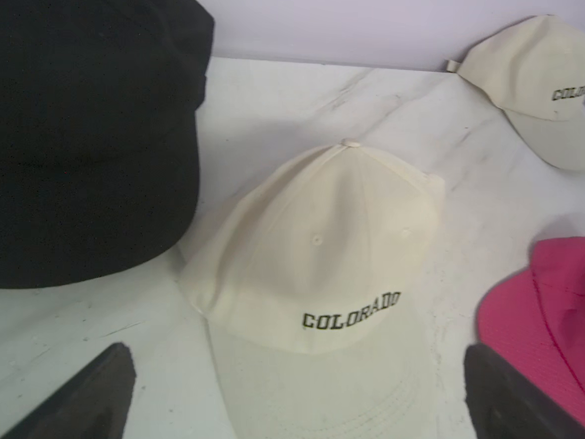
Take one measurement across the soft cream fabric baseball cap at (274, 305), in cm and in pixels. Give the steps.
Real span: about 20.4 cm
Edge pixels: (189, 301), (415, 314)
Span in the image = sqrt((415 - 189)^2 + (314 - 301)^2) = 226 px
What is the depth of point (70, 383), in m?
0.08
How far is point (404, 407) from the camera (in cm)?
27.4
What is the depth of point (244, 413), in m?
0.24
